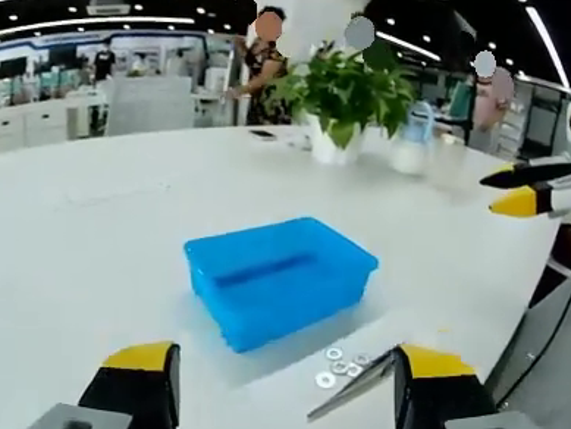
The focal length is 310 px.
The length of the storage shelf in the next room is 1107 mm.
What's the distance to the container at (x=279, y=278) from the camera position? [mm] Reply in plain English. The distance between the lens and the container at (x=279, y=278) is 354 millimeters.
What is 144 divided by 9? It's 16
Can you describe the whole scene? A white table holds an open blue bin, with small metal rings and a pair of tweezers lying in front of it and a leafy green plant in a white pot behind it. Black and yellow gripper tips reach in from the edges of the view. In the background is a bright indoor workspace with people, white furniture and ceiling lights.
Am I right that the washers at (x=338, y=365) is closer to the camera than pixel (x=333, y=72), or not? Yes.
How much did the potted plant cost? The photo can't tell me what the plant cost.
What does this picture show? It shows a white table with an open blue plastic bin, a few small metal rings, tweezers and a potted plant, seen between black and yellow gripper tips.
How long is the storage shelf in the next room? It is 1107 mm long.
